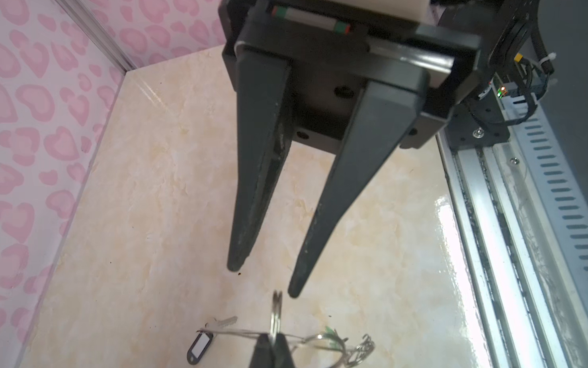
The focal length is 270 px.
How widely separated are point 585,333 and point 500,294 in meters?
0.07

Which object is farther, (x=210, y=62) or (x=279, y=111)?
(x=210, y=62)

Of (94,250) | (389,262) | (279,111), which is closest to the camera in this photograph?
(279,111)

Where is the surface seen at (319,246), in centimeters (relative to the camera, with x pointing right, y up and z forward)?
(0.9, -2.2, 10.0)

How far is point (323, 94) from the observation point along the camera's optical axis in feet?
0.38

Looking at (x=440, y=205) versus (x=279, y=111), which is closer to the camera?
(x=279, y=111)

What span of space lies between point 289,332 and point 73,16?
816 mm

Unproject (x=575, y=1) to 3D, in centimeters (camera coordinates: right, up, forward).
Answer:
(43.3, 26.2, 47.1)

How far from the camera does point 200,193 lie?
0.48 m

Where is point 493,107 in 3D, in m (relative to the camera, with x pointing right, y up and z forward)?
(0.282, 0.100, 0.416)

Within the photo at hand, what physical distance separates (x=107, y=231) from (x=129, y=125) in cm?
25.6

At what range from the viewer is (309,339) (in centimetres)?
33.7

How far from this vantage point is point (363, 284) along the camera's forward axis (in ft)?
1.17

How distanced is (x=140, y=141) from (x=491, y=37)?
2.063 feet

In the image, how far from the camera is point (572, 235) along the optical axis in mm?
334

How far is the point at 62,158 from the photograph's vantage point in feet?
1.83

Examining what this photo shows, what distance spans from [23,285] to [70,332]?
0.15 m

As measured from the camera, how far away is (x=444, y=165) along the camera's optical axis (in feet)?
1.35

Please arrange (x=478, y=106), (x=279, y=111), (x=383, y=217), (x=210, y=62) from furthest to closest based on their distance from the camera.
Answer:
(x=210, y=62), (x=478, y=106), (x=383, y=217), (x=279, y=111)

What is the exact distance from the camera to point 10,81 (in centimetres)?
47.8

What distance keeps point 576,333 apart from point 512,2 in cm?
32.2

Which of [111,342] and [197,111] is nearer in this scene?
[111,342]

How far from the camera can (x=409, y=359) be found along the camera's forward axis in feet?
1.03
